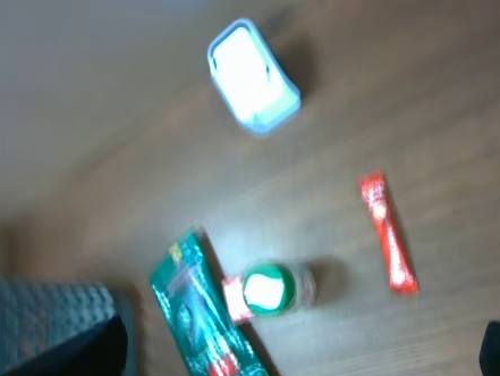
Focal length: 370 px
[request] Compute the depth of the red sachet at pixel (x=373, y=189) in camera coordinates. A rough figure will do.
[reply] 48 centimetres
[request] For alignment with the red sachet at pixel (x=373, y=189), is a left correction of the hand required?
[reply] no
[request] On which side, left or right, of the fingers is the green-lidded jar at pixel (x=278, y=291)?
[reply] left
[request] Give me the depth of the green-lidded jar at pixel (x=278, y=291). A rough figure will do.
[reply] 43 centimetres
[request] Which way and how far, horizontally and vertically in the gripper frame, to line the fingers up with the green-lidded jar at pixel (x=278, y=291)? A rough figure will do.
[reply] 3 centimetres to the left and 20 centimetres down
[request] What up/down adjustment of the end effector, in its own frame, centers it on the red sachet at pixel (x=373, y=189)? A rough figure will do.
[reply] 11 centimetres down
